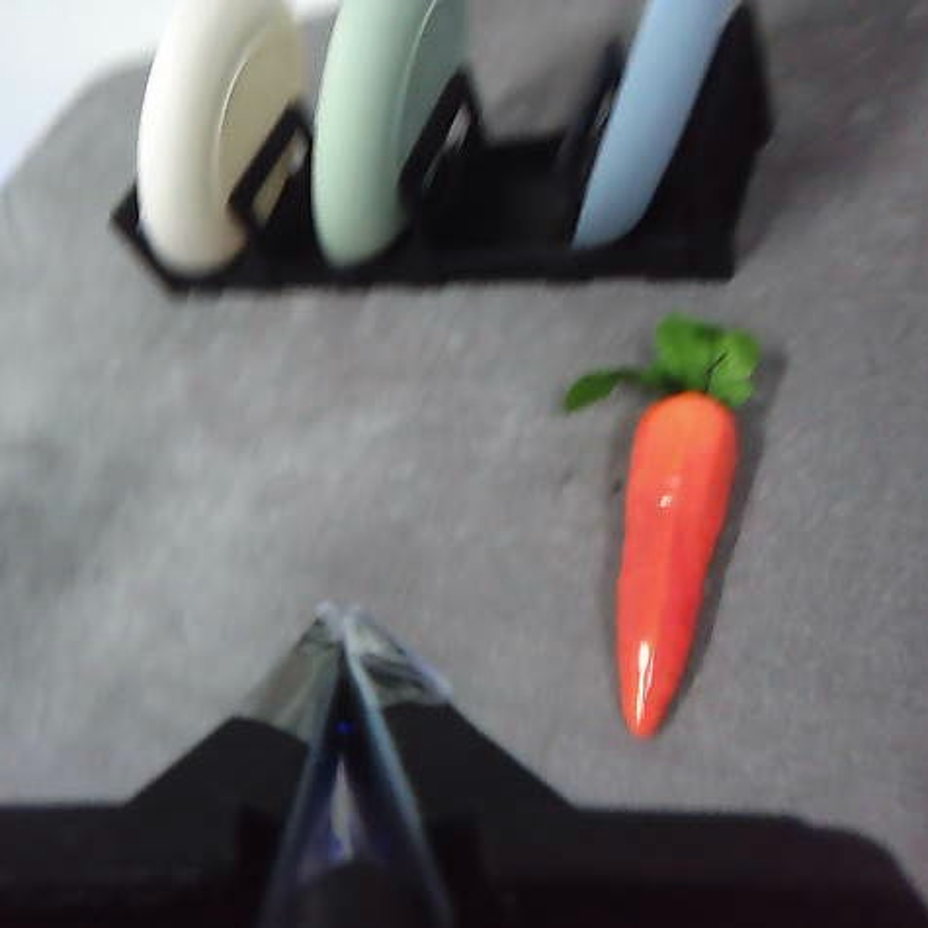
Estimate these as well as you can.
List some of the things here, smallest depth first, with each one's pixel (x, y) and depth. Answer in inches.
1. white plate: [674, 45], 13.2 in
2. orange toy carrot: [684, 454], 13.8 in
3. white plate: [387, 65], 16.4 in
4. white plate: [223, 73], 19.3 in

